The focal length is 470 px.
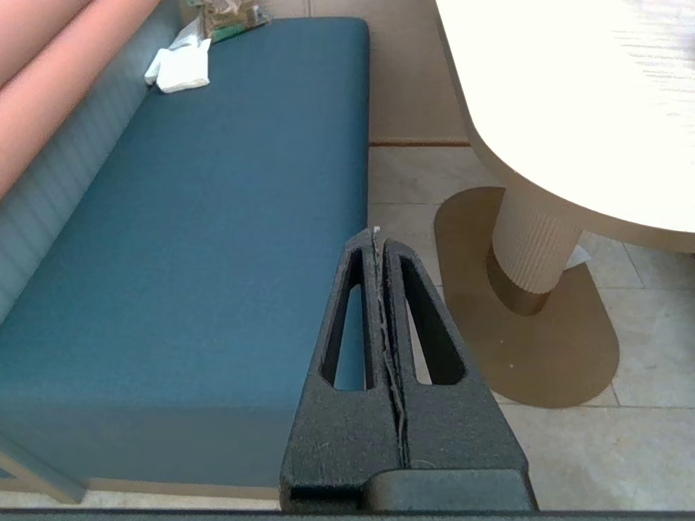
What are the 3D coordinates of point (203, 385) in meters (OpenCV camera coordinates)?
(-0.163, 0.142, 0.530)

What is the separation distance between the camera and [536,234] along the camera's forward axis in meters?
0.986

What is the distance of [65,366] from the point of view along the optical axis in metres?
0.543

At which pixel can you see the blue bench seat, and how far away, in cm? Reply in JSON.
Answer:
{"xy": [193, 239], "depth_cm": 69.7}

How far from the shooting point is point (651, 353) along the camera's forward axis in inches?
44.71

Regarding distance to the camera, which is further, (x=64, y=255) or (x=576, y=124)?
(x=64, y=255)

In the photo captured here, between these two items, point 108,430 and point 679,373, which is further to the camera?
point 679,373

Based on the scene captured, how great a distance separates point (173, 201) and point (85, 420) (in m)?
0.359

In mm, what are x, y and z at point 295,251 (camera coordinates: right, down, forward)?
(-75, -13, 679)

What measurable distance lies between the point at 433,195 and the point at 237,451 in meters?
1.068

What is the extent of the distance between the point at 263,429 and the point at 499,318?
73.4cm

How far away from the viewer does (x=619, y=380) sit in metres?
1.091

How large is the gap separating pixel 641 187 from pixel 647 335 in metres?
0.986

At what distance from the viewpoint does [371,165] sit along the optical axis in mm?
1614

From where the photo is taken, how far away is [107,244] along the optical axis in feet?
2.270

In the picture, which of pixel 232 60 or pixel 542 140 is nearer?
pixel 542 140

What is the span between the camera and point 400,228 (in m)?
1.401

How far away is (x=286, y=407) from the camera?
0.521m
